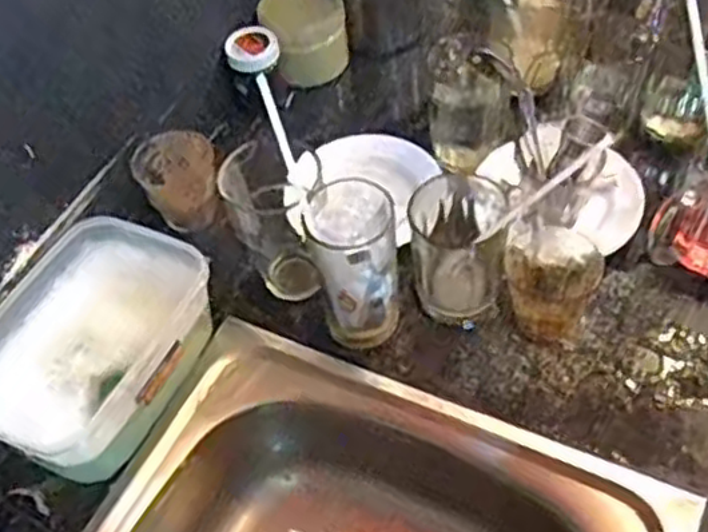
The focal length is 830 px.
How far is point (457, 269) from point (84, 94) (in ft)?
1.190

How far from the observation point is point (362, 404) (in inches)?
25.99

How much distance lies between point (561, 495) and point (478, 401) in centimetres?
9.2

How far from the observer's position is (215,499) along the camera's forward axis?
700 mm

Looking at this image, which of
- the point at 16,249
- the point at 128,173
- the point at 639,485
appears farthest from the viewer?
the point at 128,173

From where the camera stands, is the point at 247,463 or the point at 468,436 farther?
the point at 247,463

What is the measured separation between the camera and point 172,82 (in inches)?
32.00

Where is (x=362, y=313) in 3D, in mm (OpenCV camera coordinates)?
(7, 38, 657)

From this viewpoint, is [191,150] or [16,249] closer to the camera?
[16,249]

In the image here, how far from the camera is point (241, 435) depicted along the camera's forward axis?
0.704 meters

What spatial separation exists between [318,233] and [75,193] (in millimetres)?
256

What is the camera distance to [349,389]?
0.669 meters

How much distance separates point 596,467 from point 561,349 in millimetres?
103

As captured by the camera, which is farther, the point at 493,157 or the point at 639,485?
the point at 493,157

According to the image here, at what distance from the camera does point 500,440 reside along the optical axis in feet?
2.057

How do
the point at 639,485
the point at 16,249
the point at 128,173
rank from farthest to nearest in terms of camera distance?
the point at 128,173 → the point at 16,249 → the point at 639,485

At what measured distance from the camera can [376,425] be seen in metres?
0.656

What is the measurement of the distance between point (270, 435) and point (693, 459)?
335 mm

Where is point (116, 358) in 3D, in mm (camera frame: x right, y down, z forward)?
(-189, 74, 656)

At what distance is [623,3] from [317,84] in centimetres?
32.4

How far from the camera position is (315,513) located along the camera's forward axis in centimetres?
70.7

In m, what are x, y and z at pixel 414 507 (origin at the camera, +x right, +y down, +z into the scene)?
(0.051, 0.202, 0.691)

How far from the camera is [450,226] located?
68.7cm
